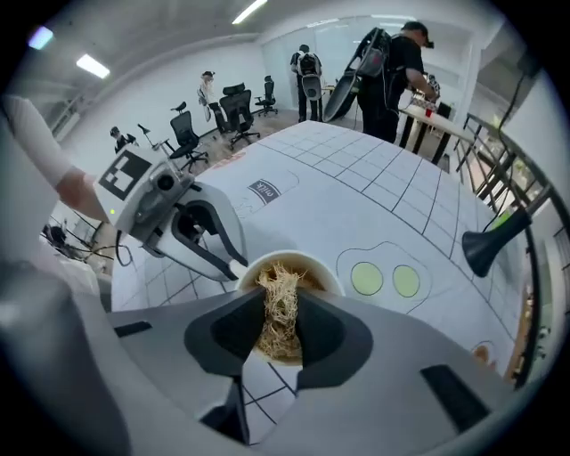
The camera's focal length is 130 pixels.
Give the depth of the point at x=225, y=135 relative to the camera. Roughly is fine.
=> approx. 3.29m
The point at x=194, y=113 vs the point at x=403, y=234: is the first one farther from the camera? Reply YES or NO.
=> YES
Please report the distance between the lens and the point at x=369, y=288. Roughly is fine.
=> approx. 0.16m
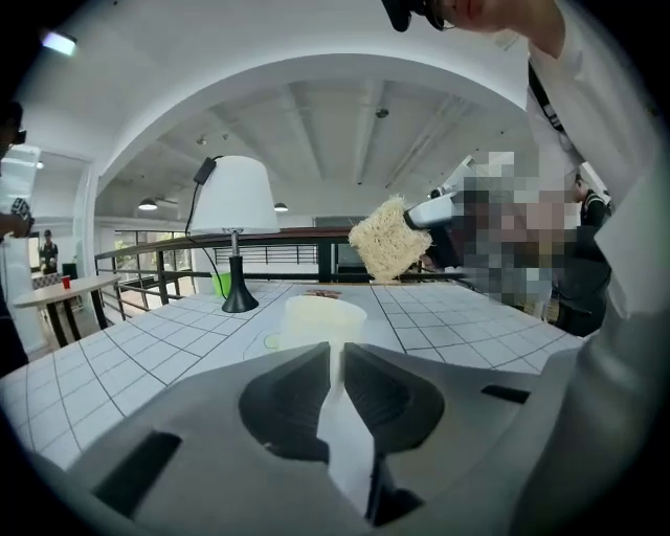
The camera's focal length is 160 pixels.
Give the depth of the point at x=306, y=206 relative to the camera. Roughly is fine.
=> approx. 6.14m
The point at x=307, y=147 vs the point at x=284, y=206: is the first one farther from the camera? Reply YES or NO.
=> NO
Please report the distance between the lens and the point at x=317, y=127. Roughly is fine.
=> approx. 3.03m
